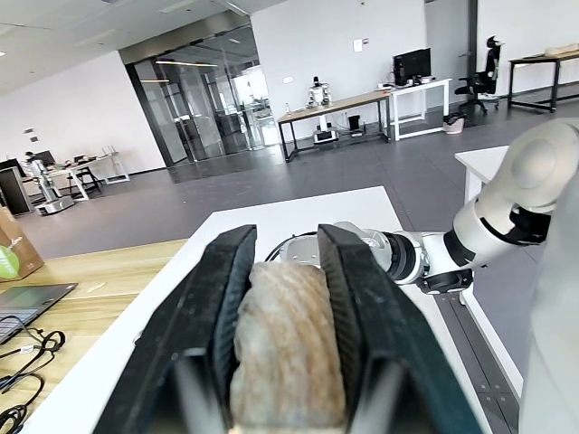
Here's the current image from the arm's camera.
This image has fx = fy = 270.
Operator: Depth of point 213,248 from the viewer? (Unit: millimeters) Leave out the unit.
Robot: 75
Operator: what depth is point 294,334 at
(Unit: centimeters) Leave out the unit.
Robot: 6.9
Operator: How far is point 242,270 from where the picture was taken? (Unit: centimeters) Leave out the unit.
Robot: 7.7
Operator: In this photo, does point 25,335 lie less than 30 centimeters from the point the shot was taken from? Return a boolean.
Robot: False
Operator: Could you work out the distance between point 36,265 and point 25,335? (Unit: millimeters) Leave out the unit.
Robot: 537
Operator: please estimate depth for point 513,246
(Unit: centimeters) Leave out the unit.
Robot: 29.4
